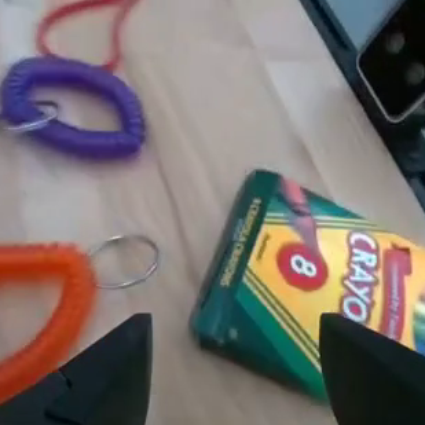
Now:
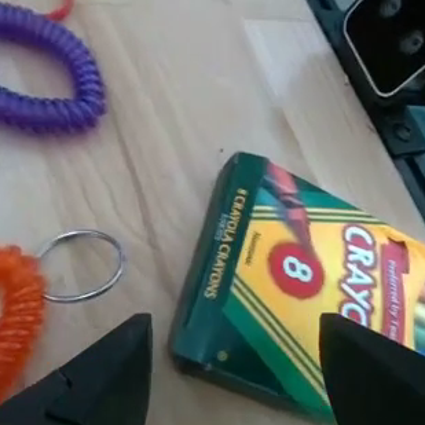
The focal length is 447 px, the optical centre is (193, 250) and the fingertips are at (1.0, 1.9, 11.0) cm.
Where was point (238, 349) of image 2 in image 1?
[247, 329]
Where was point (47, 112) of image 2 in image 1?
[99, 141]
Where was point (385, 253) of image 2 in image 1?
[388, 257]
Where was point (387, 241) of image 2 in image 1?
[390, 246]
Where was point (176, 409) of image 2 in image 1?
[197, 378]
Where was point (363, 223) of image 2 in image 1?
[368, 230]
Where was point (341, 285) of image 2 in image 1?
[344, 281]
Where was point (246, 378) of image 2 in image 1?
[255, 354]
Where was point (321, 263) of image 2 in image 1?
[325, 262]
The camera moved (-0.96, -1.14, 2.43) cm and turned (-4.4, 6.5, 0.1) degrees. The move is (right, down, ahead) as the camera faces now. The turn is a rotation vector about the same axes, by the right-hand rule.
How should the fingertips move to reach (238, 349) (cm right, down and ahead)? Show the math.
Match in image 1: (247, 329)
Lens distortion: small
Without the rotation = (247, 329) rotated by (4.4, -6.5, -0.1) degrees = (196, 293)
Parallax in y = 293 - 349 = -56 px
Pixels from centre = 293 - 250 = 43 px
Depth = (focal length * move down - pixels from centre * move ahead) / parallax = (447 * (-1.14) - 43 * 2.43) / (-56) = (-509.58 - 104.49) / (-56) = -614.07 / (-56) = 11.0 cm
Right of the camera = (x - centre x) * depth / focal length = (238 - 193) * 11.0 / 447 = 1.1 cm
Down from the camera = (y - centre y) * depth / focal length = (349 - 250) * 11.0 / 447 = 2.4 cm
Offset = (right, down, depth) - fingertips = (1.1, 2.4, 11.0) - (1.0, 1.9, 11.0) = (0.1, 0.5, 0.0) cm
Between the fingers? yes
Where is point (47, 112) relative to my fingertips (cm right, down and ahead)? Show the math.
Match in image 1: (99, 141)
Lens distortion: small
Without the rotation = (99, 141) rotated by (4.4, -6.5, -0.1) degrees = (41, 100)
Parallax in y = 100 - 112 = -12 px
Pixels from centre = 100 - 250 = -150 px
Depth = (focal length * move down - pixels from centre * move ahead) / parallax = (447 * (-1.14) - (-150) * 2.43) / (-12) = (-509.58 - (-364.5)) / (-12) = -145.08 / (-12) = 12.1 cm
Right of the camera = (x - centre x) * depth / focal length = (47 - 193) * 12.1 / 447 = -4.0 cm
Down from the camera = (y - centre y) * depth / focal length = (112 - 250) * 12.1 / 447 = -3.7 cm
Offset = (right, down, depth) - fingertips = (-4.0, -3.7, 12.1) - (1.0, 1.9, 11.0) = (-5.0, -5.6, 1.1) cm
Between the fingers? no
